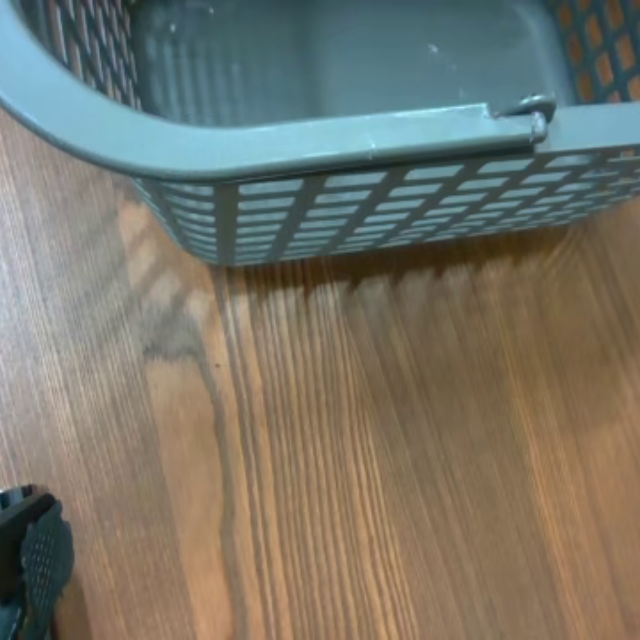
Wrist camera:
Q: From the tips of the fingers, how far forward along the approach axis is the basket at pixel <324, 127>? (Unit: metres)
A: 0.110 metres.
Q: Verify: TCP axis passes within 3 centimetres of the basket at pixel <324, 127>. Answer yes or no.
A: No.
